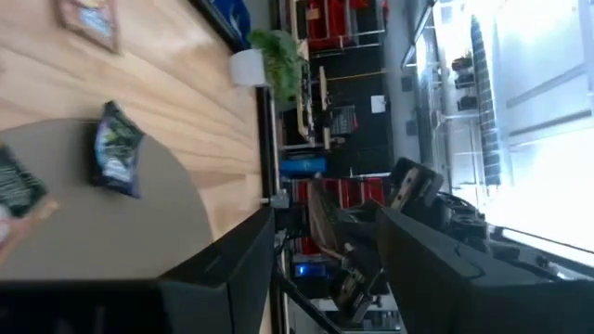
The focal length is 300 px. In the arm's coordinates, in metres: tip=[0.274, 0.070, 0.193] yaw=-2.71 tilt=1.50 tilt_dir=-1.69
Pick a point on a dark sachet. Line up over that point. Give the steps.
Dark sachet: at (118, 137)
Spot straight below the gripper: left of the image
Gap right in the image ~ 0.067 m
Gap up in the image ~ 0.132 m
Image right, in the arm's axes = (cos(yaw), sin(yaw)) = (cos(-2.71), sin(-2.71)) = (-0.908, -0.418)
Image up, in the arm's axes = (-sin(yaw), cos(yaw)) = (0.418, -0.908)
Move = gap right * image right + gap up * image up = 0.067 * (-0.908, -0.418) + 0.132 * (0.418, -0.908) = (-0.006, -0.148) m
New position = tip + move = (0.274, 0.070) + (-0.006, -0.148) = (0.268, -0.078) m
Distance to move = sqrt((-0.006)**2 + (-0.148)**2) = 0.148 m
Lined up before moving (within 0.02 m)? 0.148 >= 0.02, so no
